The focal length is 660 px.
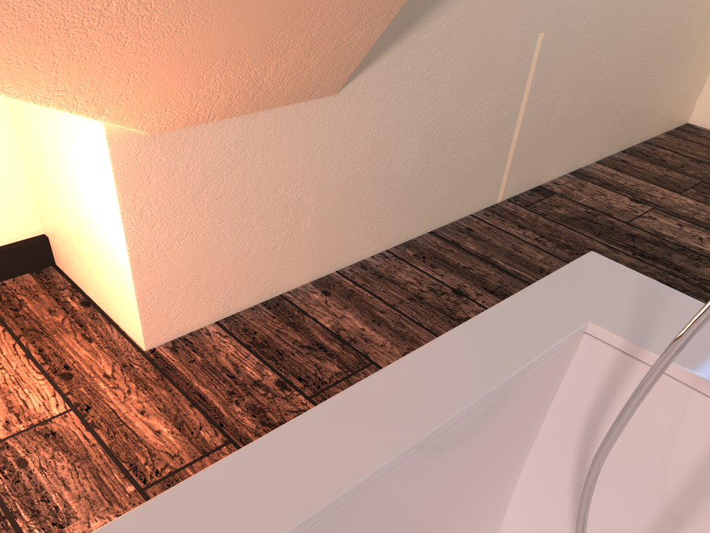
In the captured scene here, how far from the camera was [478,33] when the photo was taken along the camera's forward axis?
6.26 ft

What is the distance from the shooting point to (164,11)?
102 cm

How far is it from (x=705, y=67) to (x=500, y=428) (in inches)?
123

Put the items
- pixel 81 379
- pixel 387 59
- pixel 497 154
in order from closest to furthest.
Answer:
1. pixel 81 379
2. pixel 387 59
3. pixel 497 154

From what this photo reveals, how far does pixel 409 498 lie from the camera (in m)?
0.62

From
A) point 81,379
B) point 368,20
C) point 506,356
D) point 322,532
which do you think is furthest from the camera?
point 81,379

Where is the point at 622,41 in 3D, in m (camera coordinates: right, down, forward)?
(1.00, -0.84, 2.50)

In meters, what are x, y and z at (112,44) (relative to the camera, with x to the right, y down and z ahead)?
(-0.37, -0.34, 1.03)

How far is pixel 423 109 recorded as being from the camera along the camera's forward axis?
1909 millimetres

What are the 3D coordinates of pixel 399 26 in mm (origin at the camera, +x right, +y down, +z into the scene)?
(113, -601, 1687)

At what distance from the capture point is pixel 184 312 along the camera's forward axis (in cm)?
167

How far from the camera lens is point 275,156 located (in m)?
1.61

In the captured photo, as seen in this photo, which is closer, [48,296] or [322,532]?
[322,532]

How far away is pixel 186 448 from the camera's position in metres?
1.40

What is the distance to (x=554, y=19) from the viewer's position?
7.00ft

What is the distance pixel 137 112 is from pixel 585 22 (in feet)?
5.41

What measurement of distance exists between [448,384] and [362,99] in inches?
48.1

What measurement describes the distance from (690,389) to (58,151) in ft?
4.54

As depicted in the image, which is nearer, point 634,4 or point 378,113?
point 378,113

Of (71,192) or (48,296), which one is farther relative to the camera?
(48,296)

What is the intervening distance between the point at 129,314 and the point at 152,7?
2.77ft

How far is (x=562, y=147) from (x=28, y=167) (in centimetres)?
188

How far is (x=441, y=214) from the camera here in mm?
2253
